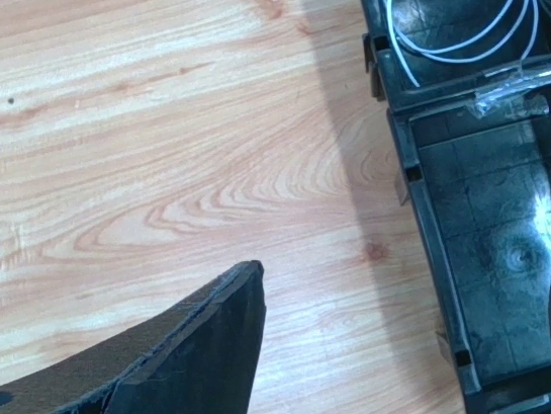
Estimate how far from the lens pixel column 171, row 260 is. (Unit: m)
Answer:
0.401 metres
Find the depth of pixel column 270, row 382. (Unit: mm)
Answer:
385 millimetres
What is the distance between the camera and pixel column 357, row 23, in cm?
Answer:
39.8 centimetres
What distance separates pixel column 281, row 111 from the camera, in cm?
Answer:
40.0 centimetres
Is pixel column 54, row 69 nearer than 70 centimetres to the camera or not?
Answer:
yes
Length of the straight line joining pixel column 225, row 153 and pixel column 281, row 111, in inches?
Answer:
1.6 inches
